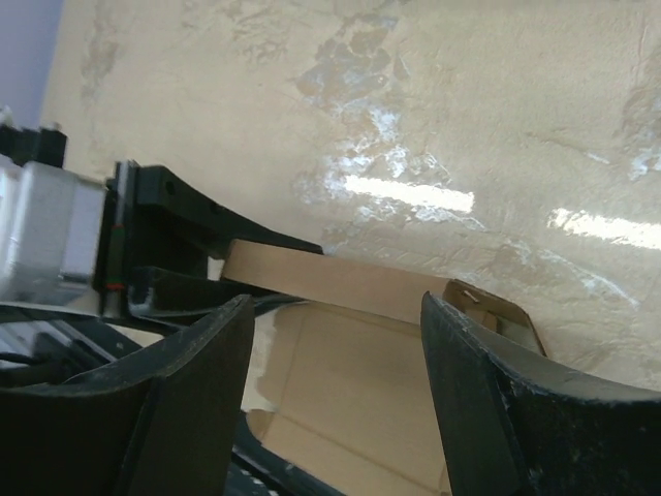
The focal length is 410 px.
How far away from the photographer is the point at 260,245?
8.67 inches

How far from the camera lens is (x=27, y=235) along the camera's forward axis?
4.94 inches

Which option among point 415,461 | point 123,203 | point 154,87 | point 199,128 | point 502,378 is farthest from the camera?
point 154,87

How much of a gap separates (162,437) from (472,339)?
7.0 centimetres

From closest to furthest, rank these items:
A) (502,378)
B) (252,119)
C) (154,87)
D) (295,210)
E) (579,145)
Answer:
1. (502,378)
2. (579,145)
3. (295,210)
4. (252,119)
5. (154,87)

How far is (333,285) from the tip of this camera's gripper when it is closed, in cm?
4.3

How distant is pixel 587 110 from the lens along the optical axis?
0.21 metres

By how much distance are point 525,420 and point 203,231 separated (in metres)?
0.19

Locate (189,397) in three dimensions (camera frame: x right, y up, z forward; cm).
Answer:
(-3.2, -3.1, 8.7)

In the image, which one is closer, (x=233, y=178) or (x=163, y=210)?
(x=163, y=210)

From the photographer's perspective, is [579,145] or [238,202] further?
[238,202]

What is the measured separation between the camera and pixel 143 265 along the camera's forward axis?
19.4cm

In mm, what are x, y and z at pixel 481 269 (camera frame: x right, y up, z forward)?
(83, -9, 235)

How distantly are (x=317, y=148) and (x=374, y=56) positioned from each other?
0.08 m

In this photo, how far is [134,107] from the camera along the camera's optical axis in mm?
449

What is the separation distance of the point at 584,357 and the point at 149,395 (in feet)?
0.69

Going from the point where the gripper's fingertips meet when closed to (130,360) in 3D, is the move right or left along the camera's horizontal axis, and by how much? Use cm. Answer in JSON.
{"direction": "left", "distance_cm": 4.3}

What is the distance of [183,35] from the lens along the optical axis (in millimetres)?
412

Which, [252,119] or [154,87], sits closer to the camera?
[252,119]

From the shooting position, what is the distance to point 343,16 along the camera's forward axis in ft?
1.00

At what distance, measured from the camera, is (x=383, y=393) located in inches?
9.99

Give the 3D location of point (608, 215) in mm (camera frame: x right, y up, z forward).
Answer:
(137, 20, 204)

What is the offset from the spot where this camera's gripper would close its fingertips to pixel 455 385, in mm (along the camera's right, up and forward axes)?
(31, -16, -46)

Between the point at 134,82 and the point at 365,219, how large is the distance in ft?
1.14

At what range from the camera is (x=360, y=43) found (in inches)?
11.55

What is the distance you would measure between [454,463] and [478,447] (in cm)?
2.2

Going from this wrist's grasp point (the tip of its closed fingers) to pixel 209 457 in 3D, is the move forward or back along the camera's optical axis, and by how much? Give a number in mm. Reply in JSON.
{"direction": "back", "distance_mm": 49}
